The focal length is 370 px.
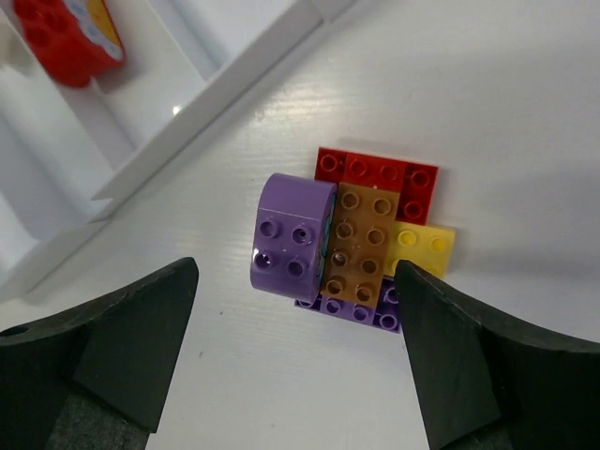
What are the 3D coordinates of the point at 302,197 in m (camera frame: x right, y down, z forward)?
(-0.003, -0.012, 0.175)

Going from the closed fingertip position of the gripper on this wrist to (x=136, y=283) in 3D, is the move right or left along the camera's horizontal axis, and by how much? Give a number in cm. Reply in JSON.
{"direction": "left", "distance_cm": 4.7}

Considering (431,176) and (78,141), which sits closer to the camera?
(431,176)

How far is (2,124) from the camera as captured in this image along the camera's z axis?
26.9cm

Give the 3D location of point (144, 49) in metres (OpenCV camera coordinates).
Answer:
(-0.103, -0.110, 0.232)

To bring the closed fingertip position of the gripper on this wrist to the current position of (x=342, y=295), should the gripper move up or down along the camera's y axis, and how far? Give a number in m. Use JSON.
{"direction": "down", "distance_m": 0.022}

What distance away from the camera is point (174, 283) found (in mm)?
129

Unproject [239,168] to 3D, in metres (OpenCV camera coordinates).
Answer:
(-0.043, -0.035, 0.234)

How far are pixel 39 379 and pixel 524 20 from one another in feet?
0.75

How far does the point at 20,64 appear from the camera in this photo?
10.22 inches

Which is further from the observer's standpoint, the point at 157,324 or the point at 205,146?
the point at 205,146

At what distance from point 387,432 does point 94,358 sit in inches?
8.62

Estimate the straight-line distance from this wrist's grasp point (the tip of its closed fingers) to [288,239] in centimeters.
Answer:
2.8

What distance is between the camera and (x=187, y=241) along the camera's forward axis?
0.837 ft

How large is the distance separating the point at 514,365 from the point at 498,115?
0.16 meters

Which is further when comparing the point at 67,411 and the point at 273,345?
the point at 273,345

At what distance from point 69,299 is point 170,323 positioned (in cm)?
22.7

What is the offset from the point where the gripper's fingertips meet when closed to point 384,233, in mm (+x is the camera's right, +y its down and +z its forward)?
(45, -13, 43)

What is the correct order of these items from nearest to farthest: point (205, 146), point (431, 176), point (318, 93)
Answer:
point (431, 176) → point (318, 93) → point (205, 146)

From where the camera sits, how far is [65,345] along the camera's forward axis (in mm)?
72

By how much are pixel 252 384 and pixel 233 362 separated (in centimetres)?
2.1

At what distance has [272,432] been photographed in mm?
268

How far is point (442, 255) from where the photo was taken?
19.4cm

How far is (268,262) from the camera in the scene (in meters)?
0.18

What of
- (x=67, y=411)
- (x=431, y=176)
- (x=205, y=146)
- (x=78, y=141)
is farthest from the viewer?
(x=78, y=141)

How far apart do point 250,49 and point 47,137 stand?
0.607 ft

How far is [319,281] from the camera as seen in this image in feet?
0.64
